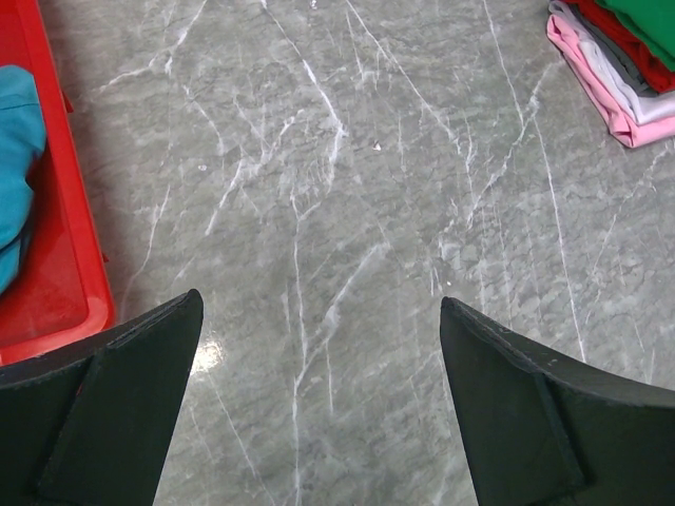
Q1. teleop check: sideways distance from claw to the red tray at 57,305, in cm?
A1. 21 left

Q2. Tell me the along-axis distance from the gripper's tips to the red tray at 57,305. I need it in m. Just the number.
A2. 0.08

